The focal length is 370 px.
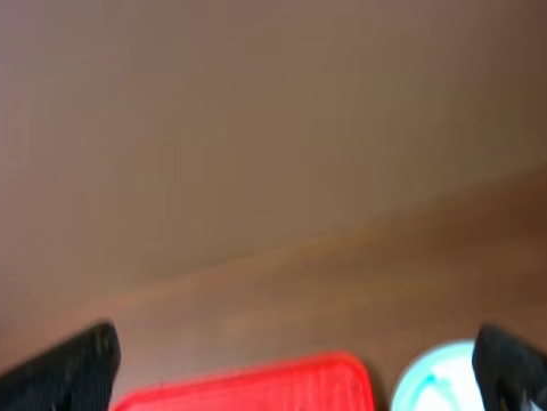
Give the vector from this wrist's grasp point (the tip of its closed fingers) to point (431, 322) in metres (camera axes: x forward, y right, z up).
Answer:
(0.393, 0.209, -0.124)

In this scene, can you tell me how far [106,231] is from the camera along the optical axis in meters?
0.710

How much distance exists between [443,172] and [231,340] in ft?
1.482

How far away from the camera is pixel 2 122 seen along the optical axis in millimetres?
586

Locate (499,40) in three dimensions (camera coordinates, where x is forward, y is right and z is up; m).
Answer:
(0.489, 0.314, 0.229)

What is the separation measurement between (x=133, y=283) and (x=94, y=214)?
0.187m

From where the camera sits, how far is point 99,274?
2.561 feet

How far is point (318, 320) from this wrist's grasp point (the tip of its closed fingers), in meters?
0.495

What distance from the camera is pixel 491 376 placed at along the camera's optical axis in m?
0.083

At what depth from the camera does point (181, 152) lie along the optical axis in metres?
0.606

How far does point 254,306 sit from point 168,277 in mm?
234

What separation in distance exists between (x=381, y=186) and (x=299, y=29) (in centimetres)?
29.3

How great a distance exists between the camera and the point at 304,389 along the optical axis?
19.00 inches

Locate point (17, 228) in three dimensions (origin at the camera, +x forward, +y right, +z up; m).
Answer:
(0.711, -0.473, -0.043)

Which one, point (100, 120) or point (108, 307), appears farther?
point (108, 307)

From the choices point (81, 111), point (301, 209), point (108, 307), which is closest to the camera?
point (81, 111)

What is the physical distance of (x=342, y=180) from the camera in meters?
0.631

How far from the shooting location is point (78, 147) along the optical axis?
608mm

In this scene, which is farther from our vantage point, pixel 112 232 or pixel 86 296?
pixel 86 296

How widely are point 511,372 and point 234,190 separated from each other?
58.7 centimetres

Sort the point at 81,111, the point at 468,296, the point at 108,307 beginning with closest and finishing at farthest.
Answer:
1. the point at 468,296
2. the point at 81,111
3. the point at 108,307

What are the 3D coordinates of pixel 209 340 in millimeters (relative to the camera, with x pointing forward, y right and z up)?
(620, -105, -224)

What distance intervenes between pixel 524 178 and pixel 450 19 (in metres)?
0.314

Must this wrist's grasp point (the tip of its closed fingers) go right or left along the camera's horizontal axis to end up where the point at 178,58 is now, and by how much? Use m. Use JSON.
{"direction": "left", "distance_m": 0.137}

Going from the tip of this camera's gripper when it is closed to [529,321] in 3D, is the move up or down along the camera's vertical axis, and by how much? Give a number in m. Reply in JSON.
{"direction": "down", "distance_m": 0.109}

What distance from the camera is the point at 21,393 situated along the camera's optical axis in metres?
0.065

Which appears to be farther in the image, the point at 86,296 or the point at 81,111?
the point at 86,296
